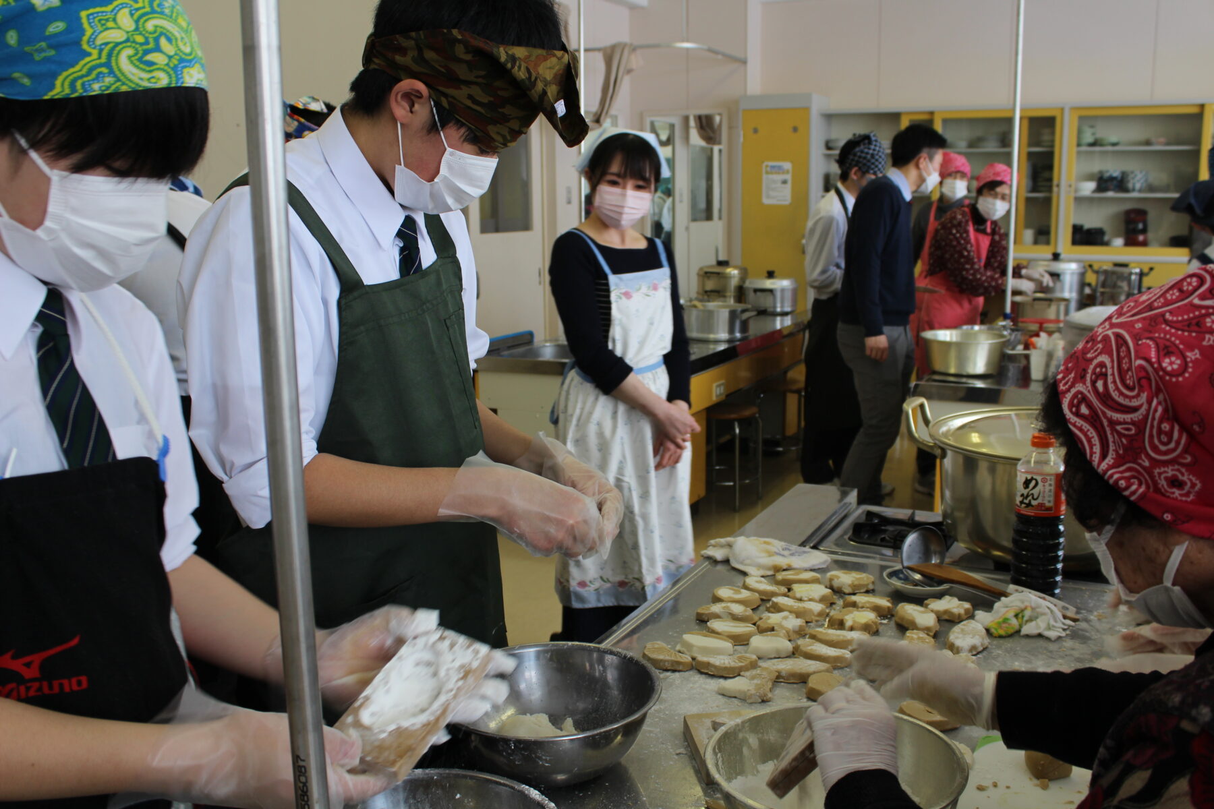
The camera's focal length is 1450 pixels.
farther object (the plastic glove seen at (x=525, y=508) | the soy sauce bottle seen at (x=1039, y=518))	soy sauce bottle
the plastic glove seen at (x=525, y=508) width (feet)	0.3
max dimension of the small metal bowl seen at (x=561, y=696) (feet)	0.9
